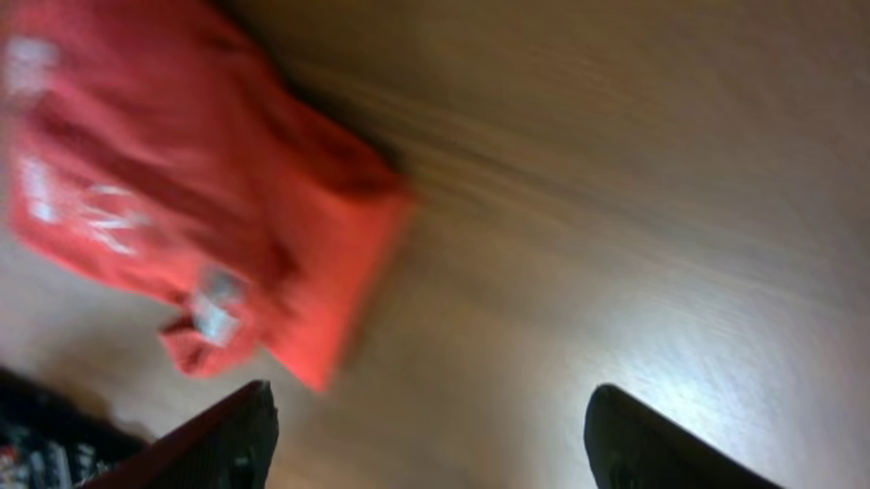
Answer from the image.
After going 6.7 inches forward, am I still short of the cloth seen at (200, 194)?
No

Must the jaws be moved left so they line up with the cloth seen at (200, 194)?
Yes

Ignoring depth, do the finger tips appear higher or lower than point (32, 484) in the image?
Higher

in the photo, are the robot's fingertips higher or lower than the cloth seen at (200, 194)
Lower

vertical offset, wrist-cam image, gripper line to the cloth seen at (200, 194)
0.1 inches up

